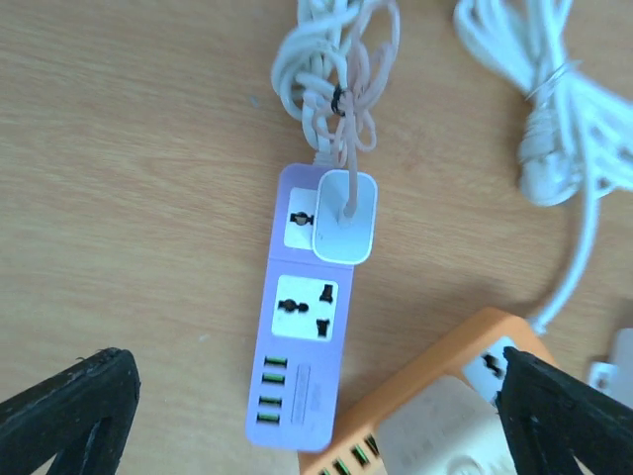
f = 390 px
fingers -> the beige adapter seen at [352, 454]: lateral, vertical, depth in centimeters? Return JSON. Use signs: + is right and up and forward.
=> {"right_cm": 2.0, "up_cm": -13.0, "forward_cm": 6.7}
